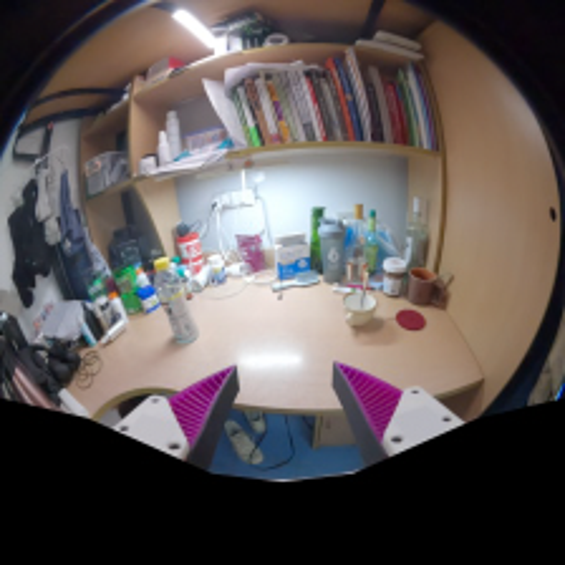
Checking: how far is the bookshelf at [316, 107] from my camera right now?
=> 18.5 inches.
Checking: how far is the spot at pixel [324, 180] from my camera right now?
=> 34.6 inches.
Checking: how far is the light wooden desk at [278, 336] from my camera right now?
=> 22.2 inches.
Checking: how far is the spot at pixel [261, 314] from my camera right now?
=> 26.0 inches.
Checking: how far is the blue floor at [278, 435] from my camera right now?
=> 38.2 inches.
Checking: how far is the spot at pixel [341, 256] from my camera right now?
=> 29.1 inches.
